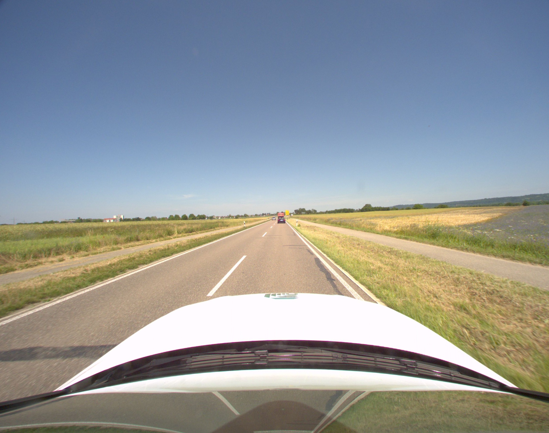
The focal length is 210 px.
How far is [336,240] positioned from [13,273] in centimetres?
1417

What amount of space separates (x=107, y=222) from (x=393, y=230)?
50.8m

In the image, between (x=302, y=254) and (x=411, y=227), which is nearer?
(x=302, y=254)

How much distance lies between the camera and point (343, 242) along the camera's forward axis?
37.9 ft

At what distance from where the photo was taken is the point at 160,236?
64.5 ft

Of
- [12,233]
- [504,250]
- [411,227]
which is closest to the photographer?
[504,250]

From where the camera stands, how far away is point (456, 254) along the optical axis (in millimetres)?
8073

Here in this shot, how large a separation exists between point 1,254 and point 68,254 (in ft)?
8.03

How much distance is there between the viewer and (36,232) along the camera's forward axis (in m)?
20.4

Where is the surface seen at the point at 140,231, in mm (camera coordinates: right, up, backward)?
(-13131, -1488, -19497)

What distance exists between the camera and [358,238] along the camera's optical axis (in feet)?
44.0

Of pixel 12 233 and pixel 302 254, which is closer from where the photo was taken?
pixel 302 254

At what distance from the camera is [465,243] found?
9760 millimetres

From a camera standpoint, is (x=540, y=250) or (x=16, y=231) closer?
(x=540, y=250)

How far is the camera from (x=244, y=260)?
705 cm

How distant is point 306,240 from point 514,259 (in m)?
8.75

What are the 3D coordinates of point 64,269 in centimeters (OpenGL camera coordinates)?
(-804, -199, -772)

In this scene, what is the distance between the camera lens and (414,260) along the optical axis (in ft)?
22.6

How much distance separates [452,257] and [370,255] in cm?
294

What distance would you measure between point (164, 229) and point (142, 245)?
6.44 metres

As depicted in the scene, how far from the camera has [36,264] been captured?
840 cm

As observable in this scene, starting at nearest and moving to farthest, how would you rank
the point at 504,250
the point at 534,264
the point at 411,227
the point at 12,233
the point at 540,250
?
the point at 534,264
the point at 540,250
the point at 504,250
the point at 411,227
the point at 12,233

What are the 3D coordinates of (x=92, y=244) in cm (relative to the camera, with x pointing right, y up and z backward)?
(-1136, -175, -1253)
